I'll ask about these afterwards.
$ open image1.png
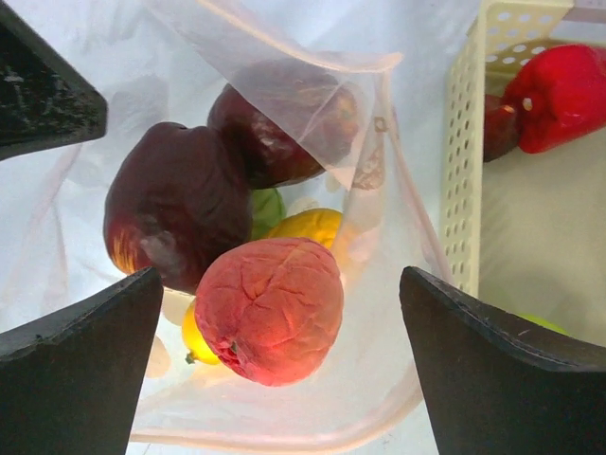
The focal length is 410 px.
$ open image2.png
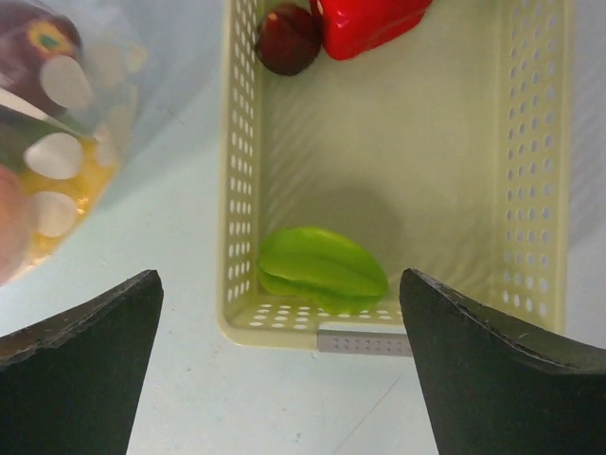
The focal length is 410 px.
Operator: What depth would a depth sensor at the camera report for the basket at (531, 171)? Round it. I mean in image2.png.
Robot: 0.28 meters
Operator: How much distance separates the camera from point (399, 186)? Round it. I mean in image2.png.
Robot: 0.33 meters
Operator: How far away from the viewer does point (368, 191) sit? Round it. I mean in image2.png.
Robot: 0.33 meters
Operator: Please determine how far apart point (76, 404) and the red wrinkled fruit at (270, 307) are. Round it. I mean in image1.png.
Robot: 0.08 meters
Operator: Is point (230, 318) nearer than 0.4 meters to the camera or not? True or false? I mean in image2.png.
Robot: true
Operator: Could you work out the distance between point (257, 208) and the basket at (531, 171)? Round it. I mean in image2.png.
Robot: 0.20 meters
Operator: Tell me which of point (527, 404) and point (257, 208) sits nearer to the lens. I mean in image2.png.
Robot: point (527, 404)
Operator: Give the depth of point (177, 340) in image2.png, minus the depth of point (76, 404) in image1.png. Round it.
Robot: 0.26 meters
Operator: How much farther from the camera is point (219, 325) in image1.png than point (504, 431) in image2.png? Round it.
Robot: 0.07 meters
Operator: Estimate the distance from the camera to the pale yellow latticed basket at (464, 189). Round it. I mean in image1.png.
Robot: 0.29 meters
